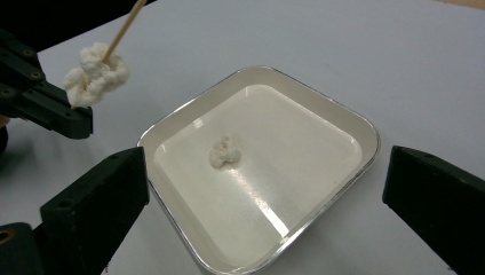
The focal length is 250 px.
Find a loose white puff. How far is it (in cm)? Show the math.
Location: (224, 151)
Edges: (209, 159), (235, 146)
Size in the image = √((235 - 209)² + (159 - 146)²) = 29 px
True size ≈ 2.4 cm
Depth = focal length × true size / size in the image = 250 × 2.4 / 29 = 20.7 cm
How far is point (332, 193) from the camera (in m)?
0.166
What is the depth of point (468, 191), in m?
0.063
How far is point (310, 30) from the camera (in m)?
0.310
